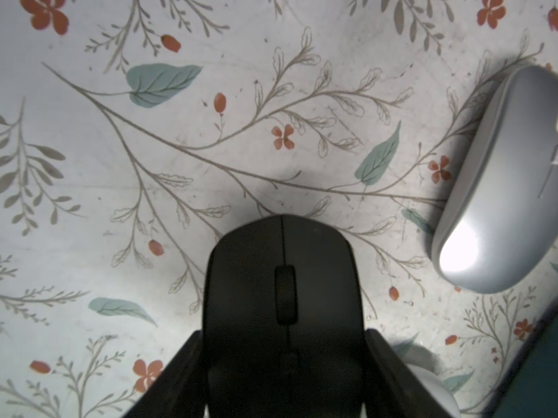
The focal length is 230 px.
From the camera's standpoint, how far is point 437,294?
0.137 metres

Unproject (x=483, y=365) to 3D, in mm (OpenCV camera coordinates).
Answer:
(130, 93, 147)

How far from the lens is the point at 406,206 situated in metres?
0.128

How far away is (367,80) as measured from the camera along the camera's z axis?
11.7 cm

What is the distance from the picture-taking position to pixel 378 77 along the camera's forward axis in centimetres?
11.7

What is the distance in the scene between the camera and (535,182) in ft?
0.360

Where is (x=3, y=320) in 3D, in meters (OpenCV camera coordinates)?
(-0.130, 0.049, 0.112)

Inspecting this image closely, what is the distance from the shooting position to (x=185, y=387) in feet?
0.211

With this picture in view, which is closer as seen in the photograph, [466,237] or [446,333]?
[466,237]

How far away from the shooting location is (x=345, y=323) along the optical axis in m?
0.074

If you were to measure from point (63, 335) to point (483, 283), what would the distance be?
21.5cm

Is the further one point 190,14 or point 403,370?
point 190,14

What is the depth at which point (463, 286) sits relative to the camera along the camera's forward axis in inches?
4.90

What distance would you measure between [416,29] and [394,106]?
3.6 cm

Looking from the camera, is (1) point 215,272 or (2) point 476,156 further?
(2) point 476,156

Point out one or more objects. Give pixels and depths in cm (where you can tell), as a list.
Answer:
- floral tabletop (93, 152): 10.7 cm
- matte black plastic mouse (283, 260)
- slim silver mouse (513, 173): 10.9 cm

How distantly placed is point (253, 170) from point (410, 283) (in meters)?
0.107

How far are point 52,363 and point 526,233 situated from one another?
241 millimetres
